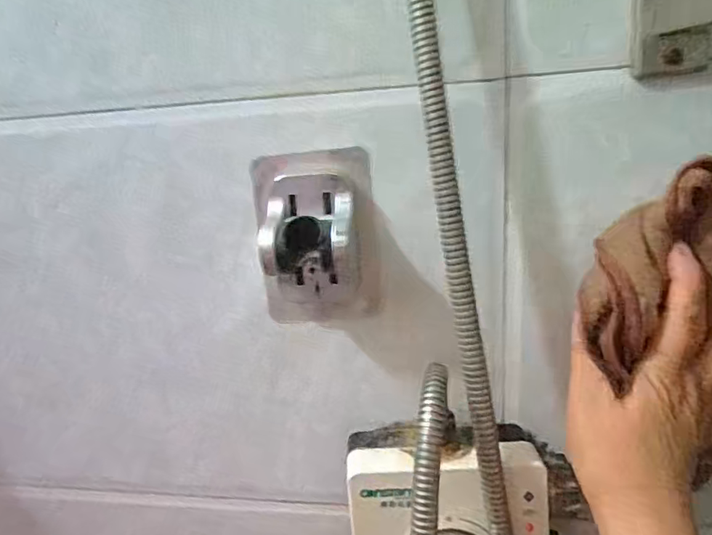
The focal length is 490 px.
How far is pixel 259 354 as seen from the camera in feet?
1.178

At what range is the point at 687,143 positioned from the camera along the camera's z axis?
29.6 centimetres

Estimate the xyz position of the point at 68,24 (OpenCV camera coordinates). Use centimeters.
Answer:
(-19.5, -16.5, 31.0)

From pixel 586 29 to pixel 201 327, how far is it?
12.46 inches

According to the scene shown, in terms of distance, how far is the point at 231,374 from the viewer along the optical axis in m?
0.370

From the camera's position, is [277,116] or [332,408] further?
[332,408]

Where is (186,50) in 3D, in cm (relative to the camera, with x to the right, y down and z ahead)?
(-11.2, -14.3, 30.7)

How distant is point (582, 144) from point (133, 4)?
298mm

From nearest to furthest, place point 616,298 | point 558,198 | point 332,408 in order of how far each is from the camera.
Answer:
1. point 616,298
2. point 558,198
3. point 332,408

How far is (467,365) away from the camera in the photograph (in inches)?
11.34

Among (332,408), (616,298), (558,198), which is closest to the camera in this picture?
(616,298)

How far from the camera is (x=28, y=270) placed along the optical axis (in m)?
0.355

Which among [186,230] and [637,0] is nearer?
[637,0]

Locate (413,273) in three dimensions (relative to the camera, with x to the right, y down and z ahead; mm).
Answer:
(38, 4, 337)

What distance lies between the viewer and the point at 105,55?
1.025 feet

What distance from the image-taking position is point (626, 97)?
0.959ft

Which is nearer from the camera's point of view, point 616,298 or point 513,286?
point 616,298

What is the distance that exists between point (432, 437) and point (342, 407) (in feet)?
0.346

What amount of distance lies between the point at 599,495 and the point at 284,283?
0.689 feet

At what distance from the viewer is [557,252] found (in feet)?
1.044

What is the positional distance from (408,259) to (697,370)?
0.545 ft

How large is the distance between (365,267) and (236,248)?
9.2cm

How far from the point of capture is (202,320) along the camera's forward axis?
0.361 m
